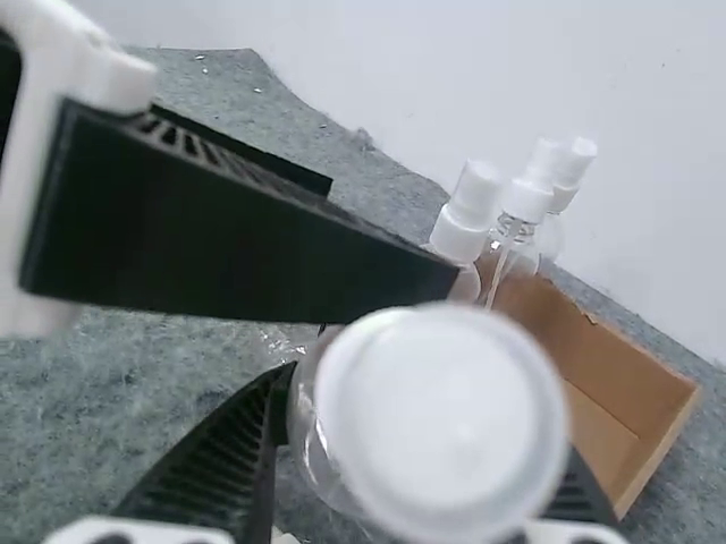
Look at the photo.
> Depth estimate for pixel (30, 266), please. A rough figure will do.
7 cm
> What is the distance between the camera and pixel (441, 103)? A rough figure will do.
61 cm
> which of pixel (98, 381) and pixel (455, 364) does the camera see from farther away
Pixel (98, 381)
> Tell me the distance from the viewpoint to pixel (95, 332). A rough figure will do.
25 cm
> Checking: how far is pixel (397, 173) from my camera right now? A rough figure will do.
65 cm
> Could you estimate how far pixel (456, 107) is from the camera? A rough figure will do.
60 cm
